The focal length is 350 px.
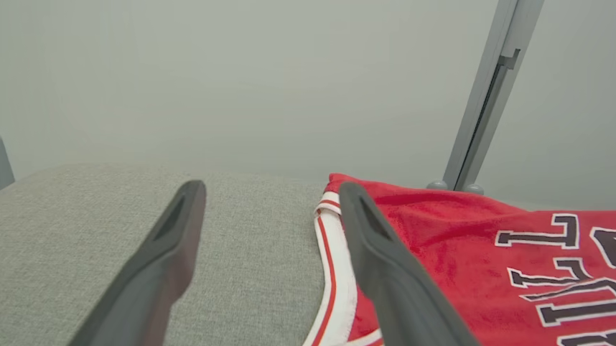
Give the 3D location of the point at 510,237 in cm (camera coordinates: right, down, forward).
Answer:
(14.7, 4.8, 26.6)

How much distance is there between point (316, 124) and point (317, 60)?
11.8 cm

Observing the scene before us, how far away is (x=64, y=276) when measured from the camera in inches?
9.49

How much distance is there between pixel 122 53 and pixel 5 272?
1.619ft

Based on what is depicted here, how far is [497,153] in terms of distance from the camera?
2.251 ft

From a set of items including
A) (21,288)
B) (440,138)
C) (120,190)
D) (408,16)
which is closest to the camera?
(21,288)

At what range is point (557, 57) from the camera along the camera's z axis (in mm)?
601

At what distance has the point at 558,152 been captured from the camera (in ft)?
2.221

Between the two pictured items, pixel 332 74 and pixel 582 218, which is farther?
pixel 332 74

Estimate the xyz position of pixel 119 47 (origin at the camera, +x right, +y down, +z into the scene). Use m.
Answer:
(-0.344, -0.230, 0.613)

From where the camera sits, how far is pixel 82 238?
281 mm

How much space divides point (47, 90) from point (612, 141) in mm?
1079

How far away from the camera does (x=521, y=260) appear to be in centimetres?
25.9

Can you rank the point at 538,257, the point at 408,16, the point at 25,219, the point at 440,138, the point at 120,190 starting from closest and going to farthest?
the point at 538,257, the point at 25,219, the point at 120,190, the point at 408,16, the point at 440,138

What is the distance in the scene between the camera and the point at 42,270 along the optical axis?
0.245 m

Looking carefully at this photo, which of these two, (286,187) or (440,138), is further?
(440,138)

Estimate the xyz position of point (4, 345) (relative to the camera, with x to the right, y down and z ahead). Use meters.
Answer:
(-0.179, 0.103, 0.190)

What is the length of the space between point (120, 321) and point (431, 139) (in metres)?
0.674

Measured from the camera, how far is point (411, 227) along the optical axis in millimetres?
280

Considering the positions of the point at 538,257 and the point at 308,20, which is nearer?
the point at 538,257

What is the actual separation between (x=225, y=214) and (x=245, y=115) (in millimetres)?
376

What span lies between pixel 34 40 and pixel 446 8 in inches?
28.98

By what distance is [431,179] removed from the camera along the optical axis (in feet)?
2.329
